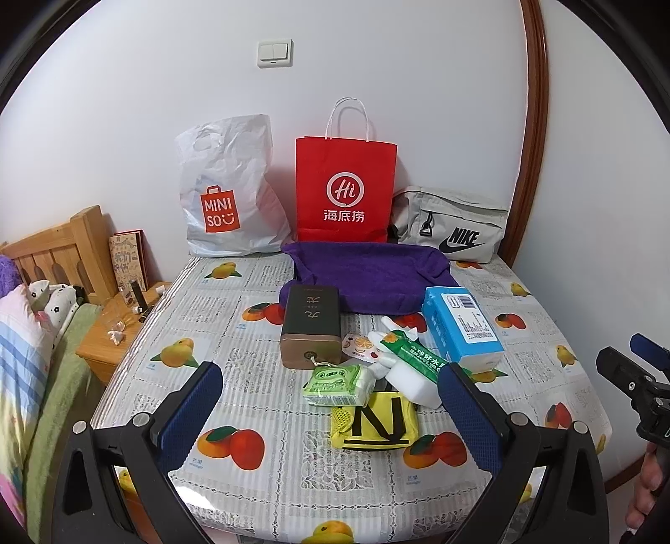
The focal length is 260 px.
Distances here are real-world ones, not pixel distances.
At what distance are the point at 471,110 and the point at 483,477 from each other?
85.2 centimetres

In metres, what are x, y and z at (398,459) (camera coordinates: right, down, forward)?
(0.079, 0.197, 0.246)

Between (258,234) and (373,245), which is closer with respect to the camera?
(258,234)

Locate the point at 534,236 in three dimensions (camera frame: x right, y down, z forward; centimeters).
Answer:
(67.7, -18.2, 64.3)

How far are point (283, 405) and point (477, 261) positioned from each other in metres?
0.629

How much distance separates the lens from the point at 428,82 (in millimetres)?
492

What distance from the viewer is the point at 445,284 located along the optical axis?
51.0cm

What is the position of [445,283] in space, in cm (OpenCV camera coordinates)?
(24.5, -1.6, 51.2)

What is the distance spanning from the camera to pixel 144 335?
14.37 inches

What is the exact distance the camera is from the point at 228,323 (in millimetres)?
413

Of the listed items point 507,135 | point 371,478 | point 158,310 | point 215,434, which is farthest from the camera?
point 507,135

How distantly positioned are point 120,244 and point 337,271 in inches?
29.94

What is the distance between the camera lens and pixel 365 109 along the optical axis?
21.50 inches

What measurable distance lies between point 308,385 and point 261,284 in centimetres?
26.7

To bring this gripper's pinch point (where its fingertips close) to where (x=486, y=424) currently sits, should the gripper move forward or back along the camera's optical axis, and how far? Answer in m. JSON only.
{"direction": "back", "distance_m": 0.065}

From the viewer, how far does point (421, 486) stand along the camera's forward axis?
0.702ft

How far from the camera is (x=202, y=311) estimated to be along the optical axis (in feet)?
1.408

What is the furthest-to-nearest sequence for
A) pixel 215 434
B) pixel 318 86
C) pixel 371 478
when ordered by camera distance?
pixel 318 86 → pixel 215 434 → pixel 371 478

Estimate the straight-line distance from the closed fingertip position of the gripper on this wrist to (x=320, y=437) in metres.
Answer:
0.198

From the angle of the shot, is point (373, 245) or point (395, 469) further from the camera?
point (373, 245)

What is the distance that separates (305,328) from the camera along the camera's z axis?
333 millimetres

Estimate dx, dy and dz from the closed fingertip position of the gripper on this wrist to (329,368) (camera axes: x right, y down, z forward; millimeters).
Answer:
(-2, 63, 182)

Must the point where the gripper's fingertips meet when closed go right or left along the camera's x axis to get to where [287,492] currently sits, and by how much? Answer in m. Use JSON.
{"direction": "left", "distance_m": 0.046}

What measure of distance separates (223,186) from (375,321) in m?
0.397

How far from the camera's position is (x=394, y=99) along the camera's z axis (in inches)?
20.80

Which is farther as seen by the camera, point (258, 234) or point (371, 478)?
point (258, 234)

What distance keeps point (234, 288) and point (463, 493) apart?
20.27 inches
